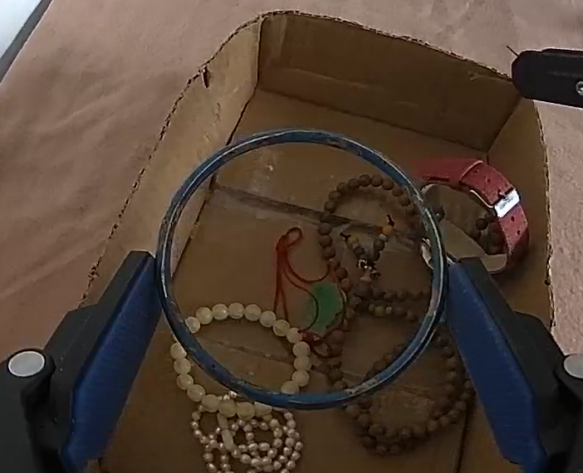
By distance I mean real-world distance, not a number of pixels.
The Euclidean distance from pixel <135, 86> to pixel <57, 295> measures 0.15 m.
Depth-wise, pixel <405, 334> exceeds pixel <164, 460> by 0.04 m.
Of pixel <540, 465> and pixel <541, 159>, the shallower in depth is pixel <540, 465>.
Between pixel <135, 86> and pixel <57, 295>, the object deeper in the scene is pixel <135, 86>.
A string stretched from pixel <71, 70> to pixel <405, 334> would measure 0.27 m.
Pixel <71, 70> appears at a camera distance of 0.31 m.
